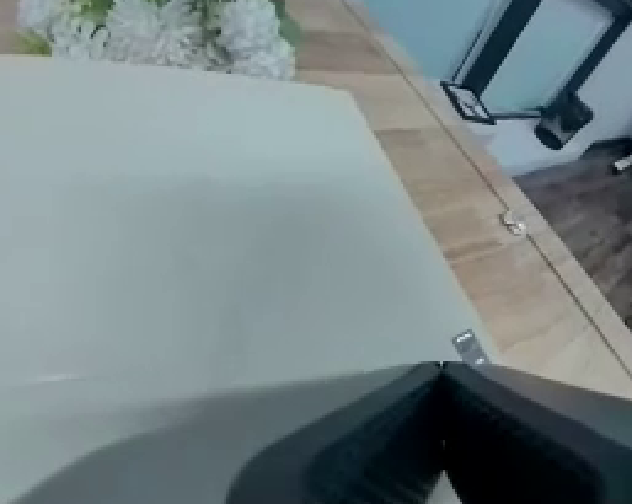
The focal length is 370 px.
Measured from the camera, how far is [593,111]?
1563 mm

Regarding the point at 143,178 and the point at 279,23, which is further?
the point at 279,23

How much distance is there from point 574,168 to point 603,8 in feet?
3.091

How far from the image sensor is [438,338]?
0.127 metres

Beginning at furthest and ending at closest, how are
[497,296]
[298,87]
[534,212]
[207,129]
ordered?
[534,212]
[497,296]
[298,87]
[207,129]

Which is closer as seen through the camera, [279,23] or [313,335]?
[313,335]

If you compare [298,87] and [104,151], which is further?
[298,87]

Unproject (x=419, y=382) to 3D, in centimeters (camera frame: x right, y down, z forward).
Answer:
(2.7, 3.7, 10.2)

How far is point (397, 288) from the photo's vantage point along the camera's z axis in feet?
0.417

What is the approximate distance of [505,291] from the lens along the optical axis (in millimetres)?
214

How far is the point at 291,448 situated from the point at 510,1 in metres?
1.462

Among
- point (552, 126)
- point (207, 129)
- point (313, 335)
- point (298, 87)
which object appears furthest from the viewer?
point (552, 126)

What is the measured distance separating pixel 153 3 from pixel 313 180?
6.17 inches

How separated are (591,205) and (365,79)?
1914 millimetres

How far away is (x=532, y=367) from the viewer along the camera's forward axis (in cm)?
18.8

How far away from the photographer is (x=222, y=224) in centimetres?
12.5

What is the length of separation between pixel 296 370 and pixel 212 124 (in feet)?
0.326

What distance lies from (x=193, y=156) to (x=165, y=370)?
75 millimetres

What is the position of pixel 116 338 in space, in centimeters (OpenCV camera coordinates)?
(-5.4, 2.4, 10.2)

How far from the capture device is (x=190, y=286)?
12.2cm

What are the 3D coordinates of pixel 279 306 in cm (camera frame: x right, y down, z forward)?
(-1.1, 1.5, 11.2)

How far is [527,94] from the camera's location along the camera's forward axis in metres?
1.587

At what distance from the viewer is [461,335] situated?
5.08 inches
